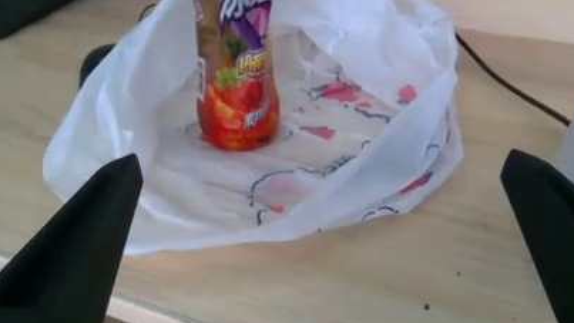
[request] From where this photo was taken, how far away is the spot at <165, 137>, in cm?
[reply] 35.5 centimeters
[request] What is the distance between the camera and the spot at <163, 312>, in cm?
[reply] 24.7 centimeters
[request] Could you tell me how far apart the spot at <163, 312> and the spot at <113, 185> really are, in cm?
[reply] 16.1 centimeters
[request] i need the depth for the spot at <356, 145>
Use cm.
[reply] 37.8 centimeters
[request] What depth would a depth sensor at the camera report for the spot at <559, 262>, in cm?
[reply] 9.5 centimeters
